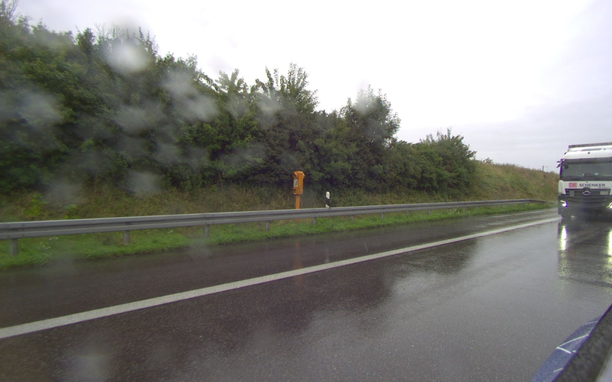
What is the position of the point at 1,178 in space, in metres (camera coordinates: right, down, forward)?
(-9.21, -0.36, 9.86)

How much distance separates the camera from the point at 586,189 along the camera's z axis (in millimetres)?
16348

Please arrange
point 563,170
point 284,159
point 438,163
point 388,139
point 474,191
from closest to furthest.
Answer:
point 284,159 → point 563,170 → point 388,139 → point 438,163 → point 474,191

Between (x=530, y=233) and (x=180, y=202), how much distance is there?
40.1 ft

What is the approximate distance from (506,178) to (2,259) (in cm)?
4204

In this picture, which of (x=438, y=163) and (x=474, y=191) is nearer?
(x=438, y=163)

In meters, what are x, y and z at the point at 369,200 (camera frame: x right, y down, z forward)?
(3.57, 0.50, 18.47)

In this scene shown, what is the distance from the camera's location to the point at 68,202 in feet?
33.7

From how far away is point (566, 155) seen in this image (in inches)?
682

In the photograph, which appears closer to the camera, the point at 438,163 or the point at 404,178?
the point at 404,178

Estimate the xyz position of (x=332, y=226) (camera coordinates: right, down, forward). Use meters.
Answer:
(0.93, 1.23, 11.54)

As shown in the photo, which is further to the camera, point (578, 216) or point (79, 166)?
point (578, 216)

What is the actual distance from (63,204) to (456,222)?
17295 mm

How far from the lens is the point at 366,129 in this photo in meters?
20.8

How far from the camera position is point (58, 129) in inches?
407

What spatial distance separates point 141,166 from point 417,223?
470 inches

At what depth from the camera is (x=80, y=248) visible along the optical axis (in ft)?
23.2

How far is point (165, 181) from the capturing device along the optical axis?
40.7ft

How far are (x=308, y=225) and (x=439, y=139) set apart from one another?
21682 mm

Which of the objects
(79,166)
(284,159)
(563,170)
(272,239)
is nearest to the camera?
(272,239)

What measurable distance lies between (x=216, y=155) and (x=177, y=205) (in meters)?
4.40

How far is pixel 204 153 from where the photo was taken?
13880 mm

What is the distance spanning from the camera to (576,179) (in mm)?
16658
